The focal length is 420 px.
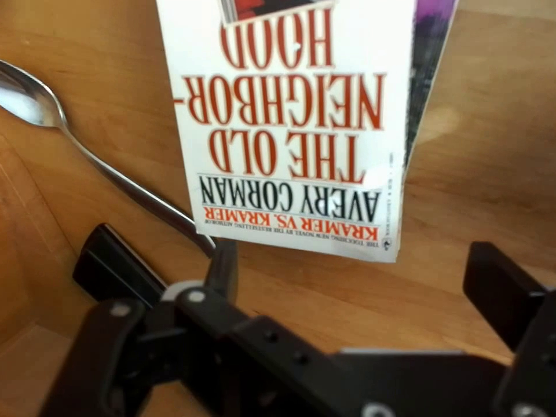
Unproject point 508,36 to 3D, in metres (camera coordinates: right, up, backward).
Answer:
(0.098, 0.073, -0.183)

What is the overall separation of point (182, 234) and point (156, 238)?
26 millimetres

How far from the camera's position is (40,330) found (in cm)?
41.3

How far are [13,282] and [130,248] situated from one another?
136mm

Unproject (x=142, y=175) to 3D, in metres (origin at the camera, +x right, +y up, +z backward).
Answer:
(-0.096, 0.024, -0.301)

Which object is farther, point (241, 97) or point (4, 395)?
point (4, 395)

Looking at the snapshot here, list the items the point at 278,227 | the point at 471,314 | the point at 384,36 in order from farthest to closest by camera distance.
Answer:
the point at 471,314, the point at 278,227, the point at 384,36

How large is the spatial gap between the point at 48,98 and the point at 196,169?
0.151 metres

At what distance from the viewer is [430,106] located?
20.7 cm

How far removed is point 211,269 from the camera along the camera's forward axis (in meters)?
0.133

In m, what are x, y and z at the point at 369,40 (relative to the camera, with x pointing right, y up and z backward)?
(0.034, 0.062, -0.159)

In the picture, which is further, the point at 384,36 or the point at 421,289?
the point at 421,289

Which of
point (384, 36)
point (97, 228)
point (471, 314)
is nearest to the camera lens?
point (384, 36)

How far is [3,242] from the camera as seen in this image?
0.361m

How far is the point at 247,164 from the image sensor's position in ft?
0.659

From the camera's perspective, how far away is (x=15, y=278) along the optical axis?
382mm

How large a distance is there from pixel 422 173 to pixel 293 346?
0.160m

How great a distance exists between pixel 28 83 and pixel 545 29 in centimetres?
30.0

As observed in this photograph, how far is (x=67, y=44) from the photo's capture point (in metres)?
0.275

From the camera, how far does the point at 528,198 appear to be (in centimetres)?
20.9

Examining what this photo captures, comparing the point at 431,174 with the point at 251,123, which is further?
the point at 431,174

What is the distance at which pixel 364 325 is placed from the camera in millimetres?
284

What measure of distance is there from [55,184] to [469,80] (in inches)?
12.13
